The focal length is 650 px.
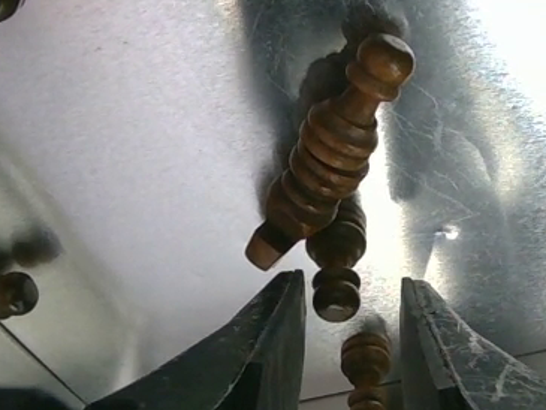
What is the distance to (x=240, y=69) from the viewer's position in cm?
14.2

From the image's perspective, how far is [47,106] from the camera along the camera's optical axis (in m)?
0.153

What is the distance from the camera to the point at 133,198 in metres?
0.169

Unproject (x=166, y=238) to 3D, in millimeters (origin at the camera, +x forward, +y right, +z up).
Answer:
(177, -27, -9)

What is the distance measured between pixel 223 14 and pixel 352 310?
7.0 cm

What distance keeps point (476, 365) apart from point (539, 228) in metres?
0.091

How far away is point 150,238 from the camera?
0.177 m

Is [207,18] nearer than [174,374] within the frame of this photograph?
No

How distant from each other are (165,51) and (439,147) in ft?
0.214

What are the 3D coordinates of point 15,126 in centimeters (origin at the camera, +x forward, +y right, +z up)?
(15.7, -5.8, 1.8)

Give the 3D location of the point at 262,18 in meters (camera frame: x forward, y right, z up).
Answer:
(0.134, -0.002, 0.038)

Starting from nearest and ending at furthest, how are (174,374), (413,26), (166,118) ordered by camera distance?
(174,374), (413,26), (166,118)

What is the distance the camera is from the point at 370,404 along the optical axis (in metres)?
0.181

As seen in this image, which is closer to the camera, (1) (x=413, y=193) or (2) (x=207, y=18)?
(2) (x=207, y=18)

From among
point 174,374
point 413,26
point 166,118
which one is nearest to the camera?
point 174,374

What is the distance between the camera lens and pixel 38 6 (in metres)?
0.138

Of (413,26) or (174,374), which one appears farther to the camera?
(413,26)

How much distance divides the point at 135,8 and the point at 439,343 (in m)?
0.090

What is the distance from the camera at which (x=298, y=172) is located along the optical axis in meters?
0.140

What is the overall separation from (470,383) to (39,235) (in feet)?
0.434

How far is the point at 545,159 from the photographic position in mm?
150

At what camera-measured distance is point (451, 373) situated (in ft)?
0.272
